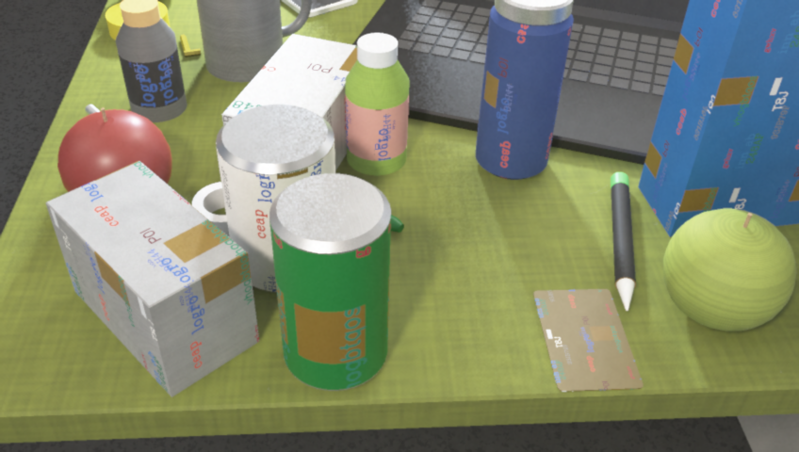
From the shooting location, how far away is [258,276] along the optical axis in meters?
0.550

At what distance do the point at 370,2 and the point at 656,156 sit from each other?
40.3cm

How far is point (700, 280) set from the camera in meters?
0.509

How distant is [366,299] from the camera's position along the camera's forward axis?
45.5 centimetres

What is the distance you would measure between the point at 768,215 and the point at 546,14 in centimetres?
23.0

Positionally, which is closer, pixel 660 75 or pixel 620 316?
pixel 620 316

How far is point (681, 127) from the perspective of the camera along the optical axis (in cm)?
58.2

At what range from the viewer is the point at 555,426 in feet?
4.591

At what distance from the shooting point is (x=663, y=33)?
2.742ft

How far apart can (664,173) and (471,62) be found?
0.793 ft

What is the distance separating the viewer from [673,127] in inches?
23.41

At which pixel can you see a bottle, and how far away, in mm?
(377, 107), 622 mm

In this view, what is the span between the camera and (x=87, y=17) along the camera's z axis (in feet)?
8.070

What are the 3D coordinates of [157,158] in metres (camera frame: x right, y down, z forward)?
(-0.174, -0.049, 0.591)

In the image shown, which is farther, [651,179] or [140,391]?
[651,179]

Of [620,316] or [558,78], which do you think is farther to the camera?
[558,78]

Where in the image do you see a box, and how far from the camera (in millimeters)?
(157,274), 461 millimeters

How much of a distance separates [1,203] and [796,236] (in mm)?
1666

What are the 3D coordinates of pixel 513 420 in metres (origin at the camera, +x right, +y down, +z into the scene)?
(0.072, 0.123, 0.517)
